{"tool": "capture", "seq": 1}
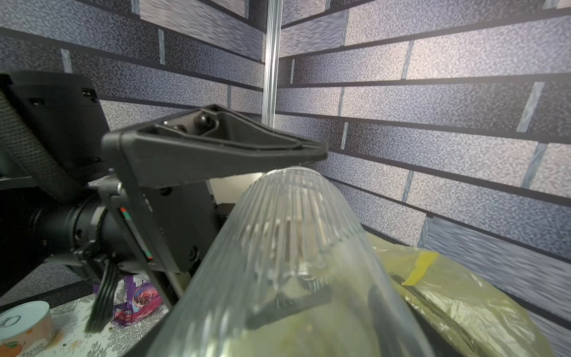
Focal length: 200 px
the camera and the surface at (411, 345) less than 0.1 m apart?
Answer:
Yes.
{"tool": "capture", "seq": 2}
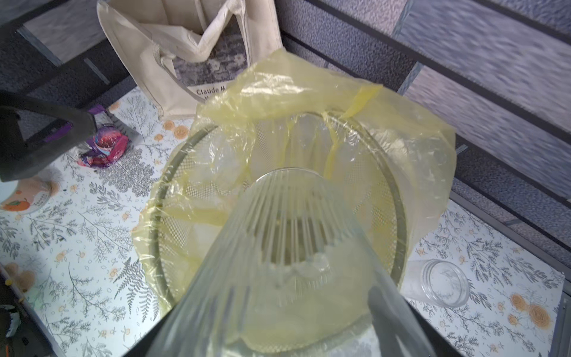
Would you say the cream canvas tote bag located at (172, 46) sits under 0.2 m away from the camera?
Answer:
No.
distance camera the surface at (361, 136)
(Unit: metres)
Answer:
Approximately 0.205 m.
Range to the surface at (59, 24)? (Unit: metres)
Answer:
Approximately 0.418 m.
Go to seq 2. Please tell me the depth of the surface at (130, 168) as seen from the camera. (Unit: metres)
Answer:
Approximately 0.481 m.
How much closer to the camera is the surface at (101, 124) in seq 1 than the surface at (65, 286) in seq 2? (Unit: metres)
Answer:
0.256 m.
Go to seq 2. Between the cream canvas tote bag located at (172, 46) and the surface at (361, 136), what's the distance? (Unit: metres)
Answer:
Approximately 0.372 m.
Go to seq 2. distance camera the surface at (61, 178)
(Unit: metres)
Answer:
Approximately 0.462 m.
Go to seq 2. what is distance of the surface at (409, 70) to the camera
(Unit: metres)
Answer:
Approximately 0.401 m.
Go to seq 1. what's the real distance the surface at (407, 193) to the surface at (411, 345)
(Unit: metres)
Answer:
Approximately 0.469 m.
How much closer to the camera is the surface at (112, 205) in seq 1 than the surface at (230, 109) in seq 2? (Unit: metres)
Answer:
0.083 m.
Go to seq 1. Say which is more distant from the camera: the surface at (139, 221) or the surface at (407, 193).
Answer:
The surface at (407, 193).
